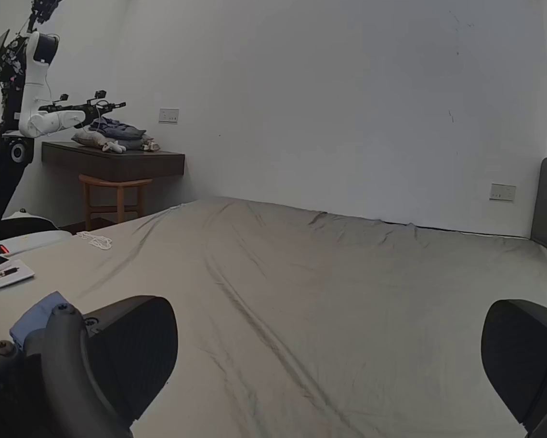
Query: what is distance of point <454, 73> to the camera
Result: 43.7 inches
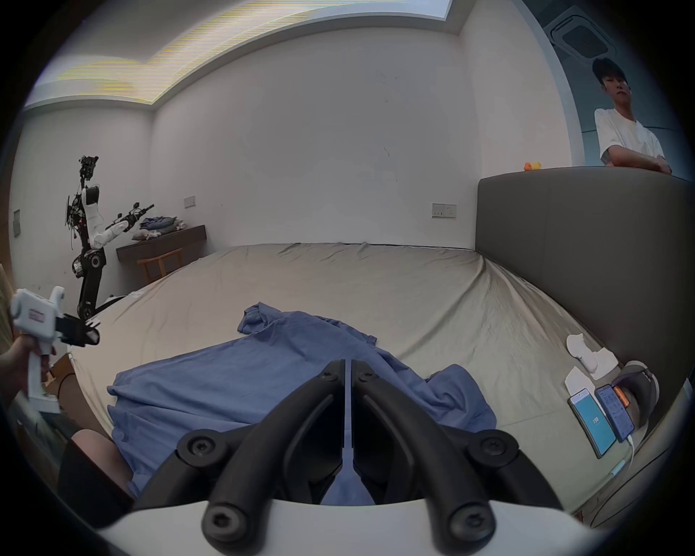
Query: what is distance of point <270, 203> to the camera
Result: 55.3 inches
